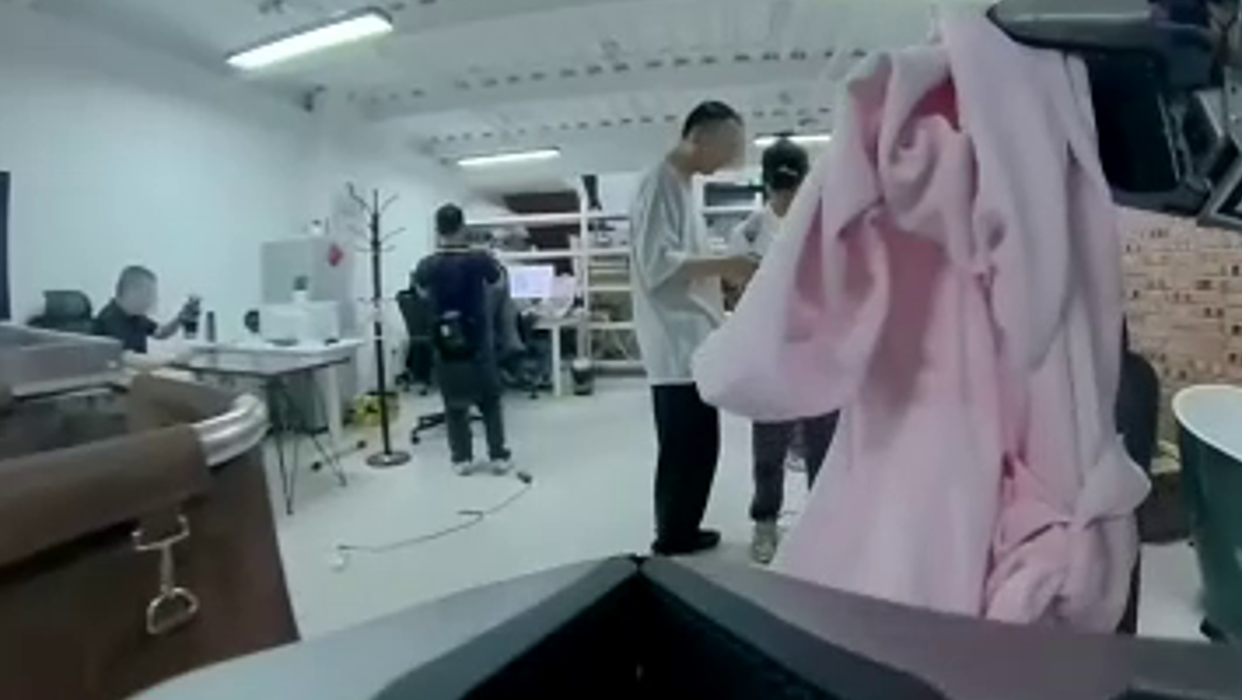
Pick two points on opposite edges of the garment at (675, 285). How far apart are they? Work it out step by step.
Actual size ≈ 75.0 cm
Edge pixels: (664, 159), (684, 382)
Size in the image = sqrt((684 - 664)^2 + (382 - 159)^2) = 224 px
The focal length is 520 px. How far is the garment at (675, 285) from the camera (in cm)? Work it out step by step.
Distance = focal length * actual size / size in the image = 520 * 75.0 / 224 = 174.1 cm
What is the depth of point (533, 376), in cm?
496.2
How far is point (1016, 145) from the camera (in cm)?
19.3
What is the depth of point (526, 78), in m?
4.40
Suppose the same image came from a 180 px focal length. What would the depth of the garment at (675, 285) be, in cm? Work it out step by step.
Distance = focal length * actual size / size in the image = 180 * 75.0 / 224 = 60.3 cm
